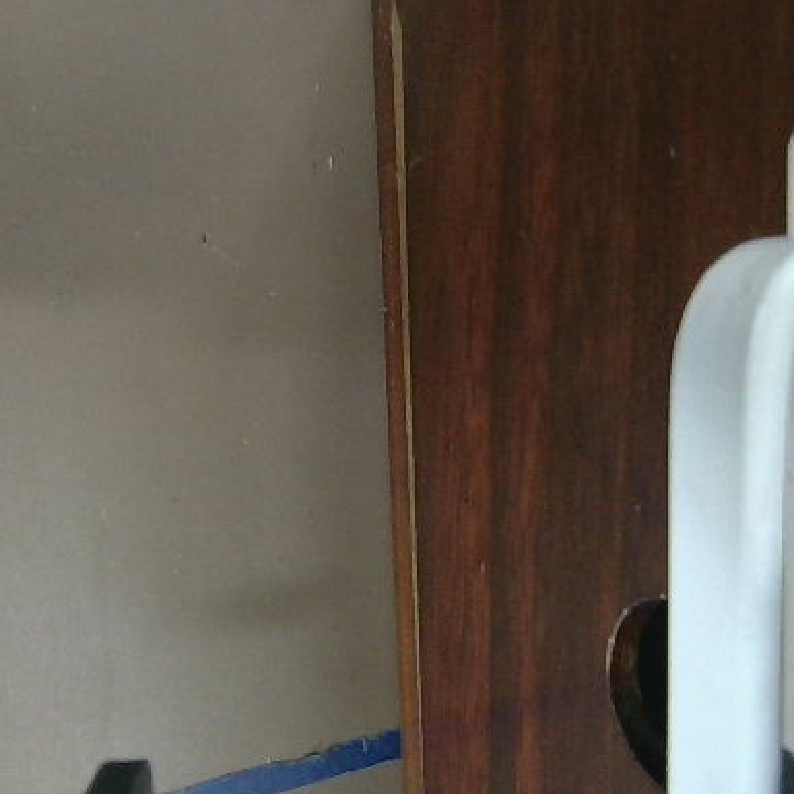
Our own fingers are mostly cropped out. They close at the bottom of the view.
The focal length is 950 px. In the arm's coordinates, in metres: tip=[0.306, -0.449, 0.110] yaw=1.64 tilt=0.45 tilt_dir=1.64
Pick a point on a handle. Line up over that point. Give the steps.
Handle: pixel (776, 547)
Where the gripper would land: (230, 606)
Offset right in the image ≈ 0.018 m
Offset up in the image ≈ 0.047 m
Image right, in the arm's axes = (cos(yaw), sin(yaw)) = (cos(1.64), sin(1.64)) = (-0.069, 0.998)
Image up, in the arm's axes = (-sin(yaw), cos(yaw)) = (-0.998, -0.069)
Move = offset right × image right + offset up × image up = 0.018 × (-0.069, 0.998) + 0.047 × (-0.998, -0.069) = (-0.048, 0.015) m
Goal = tip + move = (0.306, -0.449) + (-0.048, 0.015) = (0.258, -0.434) m
Length of the move = √((-0.048)² + 0.015²) = 0.050 m
Lined up before the move (within 0.02 m)? 0.050 ≥ 0.02, so no
